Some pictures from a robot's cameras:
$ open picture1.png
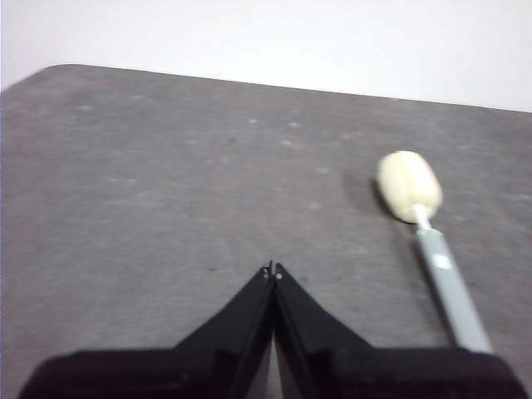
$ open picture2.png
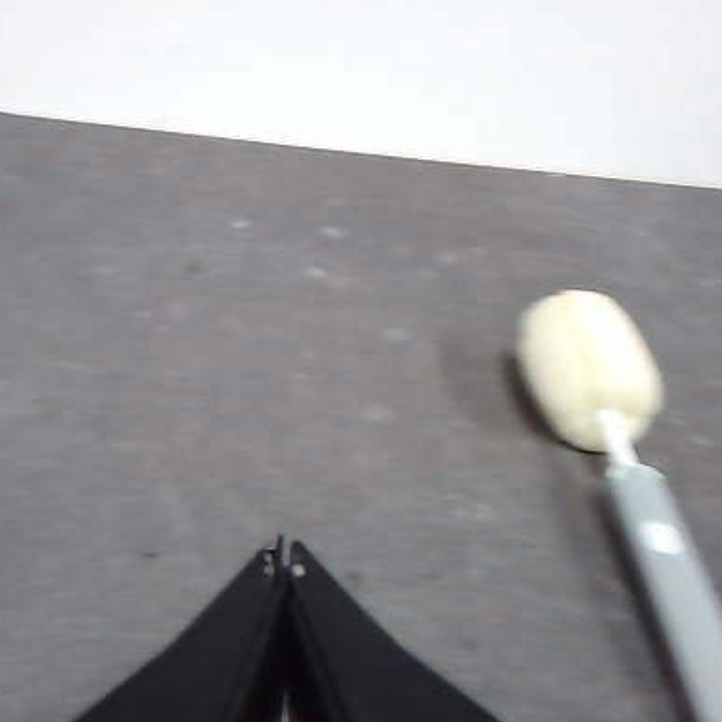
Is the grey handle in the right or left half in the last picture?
Right
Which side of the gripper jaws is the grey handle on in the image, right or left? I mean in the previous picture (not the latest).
Right
